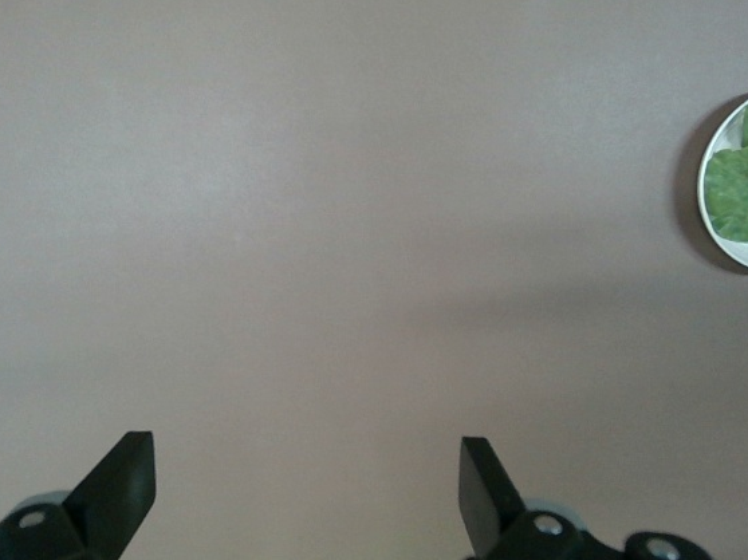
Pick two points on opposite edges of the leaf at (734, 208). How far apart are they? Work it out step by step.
True span ≈ 9.4 cm
Endpoints: (734, 150), (734, 240)
Apparent span = 240 - 150 = 90 px
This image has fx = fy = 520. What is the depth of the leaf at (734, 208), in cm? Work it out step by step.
Distance = focal length × true span / apparent span = 520 × 9.4 / 90 = 54.3 cm
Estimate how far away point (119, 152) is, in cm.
57.6
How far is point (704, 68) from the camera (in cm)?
54.2
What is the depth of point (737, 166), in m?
0.538
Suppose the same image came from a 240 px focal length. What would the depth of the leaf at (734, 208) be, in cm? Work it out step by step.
Distance = focal length × true span / apparent span = 240 × 9.4 / 90 = 25.1 cm
